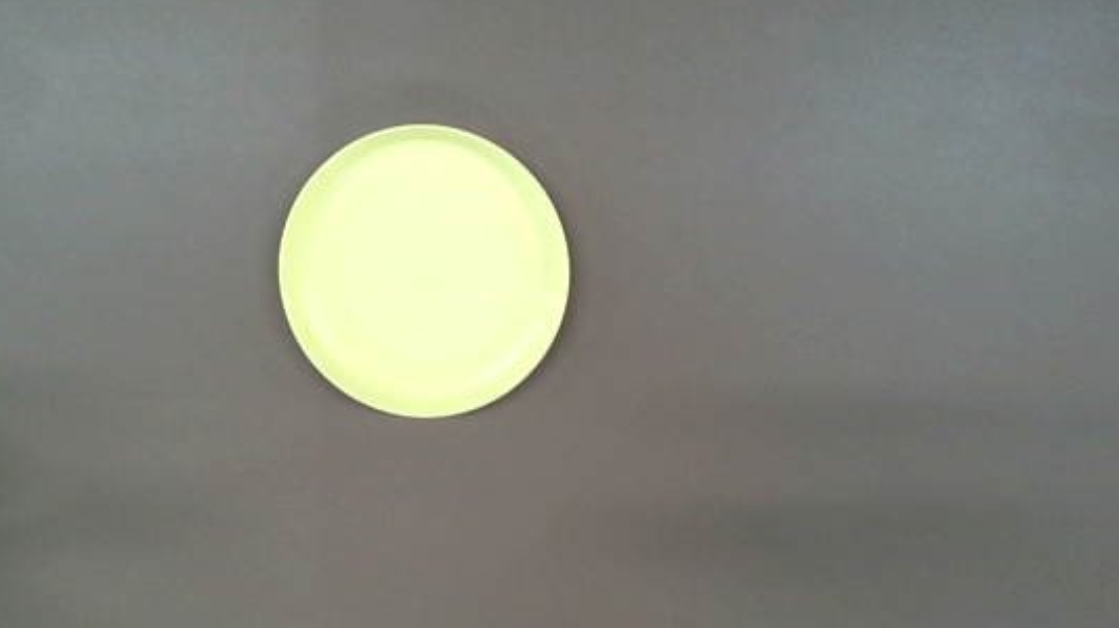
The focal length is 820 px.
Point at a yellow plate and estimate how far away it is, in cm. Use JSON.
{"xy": [425, 271], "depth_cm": 52.3}
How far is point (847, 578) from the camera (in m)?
0.571
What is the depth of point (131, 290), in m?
0.534
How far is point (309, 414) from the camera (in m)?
0.551
